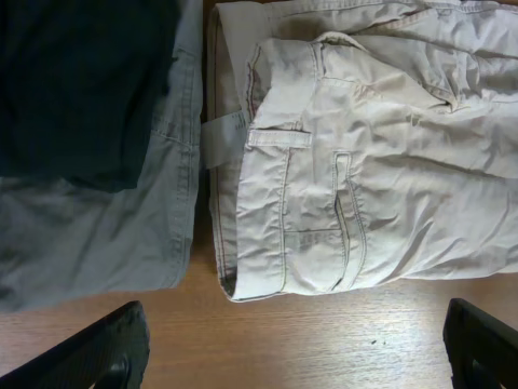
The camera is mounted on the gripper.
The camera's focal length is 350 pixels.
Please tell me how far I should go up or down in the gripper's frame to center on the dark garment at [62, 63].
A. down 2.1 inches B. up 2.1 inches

B. up 2.1 inches

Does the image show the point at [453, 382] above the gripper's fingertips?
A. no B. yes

A. no

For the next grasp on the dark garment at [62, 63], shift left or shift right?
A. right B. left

B. left

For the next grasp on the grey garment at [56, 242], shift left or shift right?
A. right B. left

B. left

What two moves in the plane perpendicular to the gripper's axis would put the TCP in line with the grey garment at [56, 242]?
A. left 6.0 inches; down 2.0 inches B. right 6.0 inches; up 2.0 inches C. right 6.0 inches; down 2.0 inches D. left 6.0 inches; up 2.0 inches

A. left 6.0 inches; down 2.0 inches

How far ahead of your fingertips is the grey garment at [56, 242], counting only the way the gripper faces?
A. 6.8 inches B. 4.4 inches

B. 4.4 inches

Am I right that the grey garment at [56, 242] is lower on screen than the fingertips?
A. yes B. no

B. no

